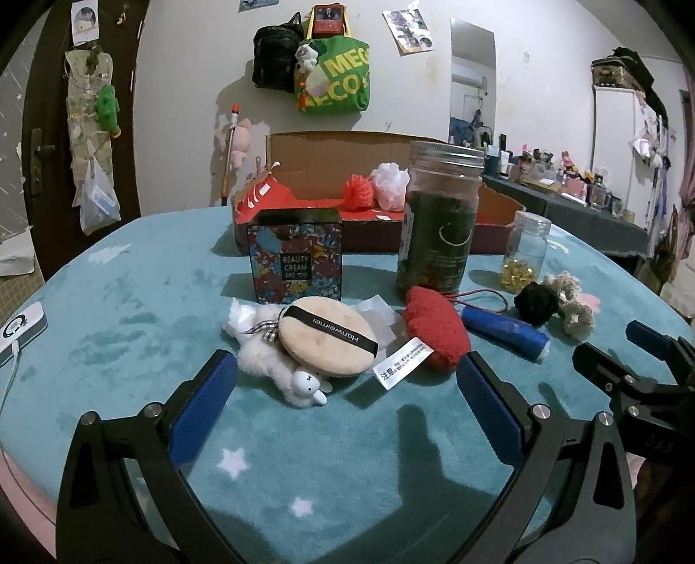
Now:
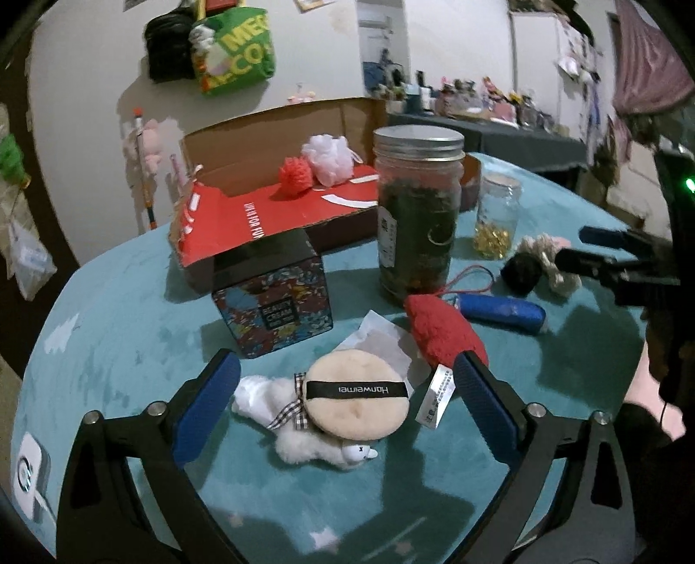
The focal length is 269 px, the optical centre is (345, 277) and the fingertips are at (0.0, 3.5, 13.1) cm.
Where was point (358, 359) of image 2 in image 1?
[342, 310]
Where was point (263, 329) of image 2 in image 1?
[279, 278]
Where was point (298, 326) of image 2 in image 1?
[309, 286]
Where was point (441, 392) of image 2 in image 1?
[408, 359]
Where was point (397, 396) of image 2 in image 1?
[364, 349]
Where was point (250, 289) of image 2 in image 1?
[278, 233]
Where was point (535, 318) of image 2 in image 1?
[536, 342]
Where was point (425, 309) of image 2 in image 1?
[422, 295]
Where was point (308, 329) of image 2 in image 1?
[317, 293]
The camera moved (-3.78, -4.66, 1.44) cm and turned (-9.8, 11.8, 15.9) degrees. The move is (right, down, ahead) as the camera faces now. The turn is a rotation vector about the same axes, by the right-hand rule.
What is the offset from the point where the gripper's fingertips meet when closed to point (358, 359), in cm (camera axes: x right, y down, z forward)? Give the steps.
In image 1: (342, 310)
Lens distortion: small
Without the rotation = (342, 310) rotated by (9.8, -11.8, -15.9) degrees = (289, 272)
Disparity in y = 272 − 359 = -87 px
Pixels from centre = 272 − 277 = -5 px
Depth = (focal length × move down − pixels from centre × move ahead) / disparity = (269 × (-4.66) − (-5) × 1.44) / (-87) = (-1253.54 − (-7.2)) / (-87) = -1246.34 / (-87) = 14.3 cm
Right of the camera ≈ 0.7 cm
Down from the camera ≈ 4.6 cm
From the fingertips = (right, down, depth) − fingertips = (0.7, 4.6, 14.3) − (0.0, 3.5, 13.1) = (0.7, 1.1, 1.2) cm
Between the fingers? maybe
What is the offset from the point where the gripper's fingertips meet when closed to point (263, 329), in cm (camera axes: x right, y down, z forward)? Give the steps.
In image 1: (279, 278)
Lens distortion: small
Without the rotation = (279, 278) rotated by (9.8, -11.8, -15.9) degrees = (212, 258)
Disparity in y = 258 − 329 = -71 px
Pixels from centre = 258 − 277 = -19 px
Depth = (focal length × move down − pixels from centre × move ahead) / disparity = (269 × (-4.66) − (-19) × 1.44) / (-71) = (-1253.54 − (-27.36)) / (-71) = -1226.18 / (-71) = 17.3 cm
Right of the camera ≈ -5.5 cm
Down from the camera ≈ 3.6 cm
From the fingertips = (right, down, depth) − fingertips = (-5.5, 3.6, 17.3) − (0.0, 3.5, 13.1) = (-5.5, 0.1, 4.2) cm
Between the fingers? no
